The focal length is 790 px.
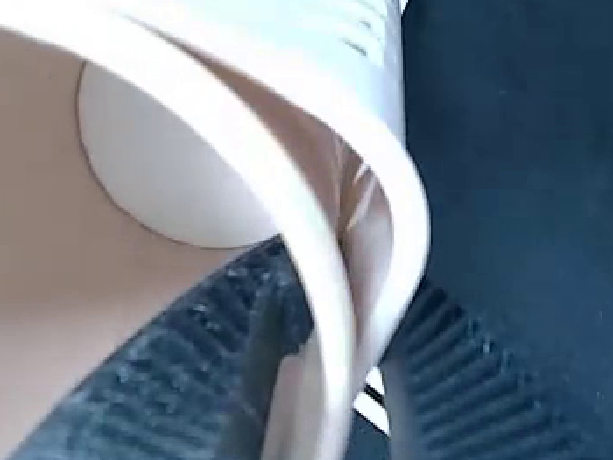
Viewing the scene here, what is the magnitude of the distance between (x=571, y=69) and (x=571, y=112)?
1.3 cm

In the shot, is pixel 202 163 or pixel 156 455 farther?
pixel 202 163

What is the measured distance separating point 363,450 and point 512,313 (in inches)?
2.62

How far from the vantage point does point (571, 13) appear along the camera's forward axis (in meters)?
0.223

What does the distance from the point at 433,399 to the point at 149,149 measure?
139mm

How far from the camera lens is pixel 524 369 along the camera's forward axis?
10.2 centimetres

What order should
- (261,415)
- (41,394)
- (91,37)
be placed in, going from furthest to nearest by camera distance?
(41,394) → (261,415) → (91,37)

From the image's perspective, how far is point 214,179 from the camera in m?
0.222

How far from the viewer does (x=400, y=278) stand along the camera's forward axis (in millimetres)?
104

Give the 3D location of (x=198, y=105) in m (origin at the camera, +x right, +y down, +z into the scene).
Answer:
(-0.012, -0.013, 0.085)

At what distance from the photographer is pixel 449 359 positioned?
106 mm

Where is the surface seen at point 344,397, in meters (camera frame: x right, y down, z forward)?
(0.005, 0.022, 0.110)

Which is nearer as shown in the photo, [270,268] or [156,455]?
[156,455]

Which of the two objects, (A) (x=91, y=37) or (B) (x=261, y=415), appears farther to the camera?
(B) (x=261, y=415)

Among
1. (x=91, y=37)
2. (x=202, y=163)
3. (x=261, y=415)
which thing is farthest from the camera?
(x=202, y=163)

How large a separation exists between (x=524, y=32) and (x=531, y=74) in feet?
0.042

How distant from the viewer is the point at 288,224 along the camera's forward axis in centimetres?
9.5

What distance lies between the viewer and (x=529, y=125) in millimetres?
234

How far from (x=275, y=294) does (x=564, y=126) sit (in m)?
0.146

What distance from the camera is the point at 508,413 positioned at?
0.096 meters

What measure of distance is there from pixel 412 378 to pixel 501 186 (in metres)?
0.146

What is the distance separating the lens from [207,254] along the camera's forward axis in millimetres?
226

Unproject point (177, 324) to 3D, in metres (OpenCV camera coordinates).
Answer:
(-0.017, 0.013, 0.111)
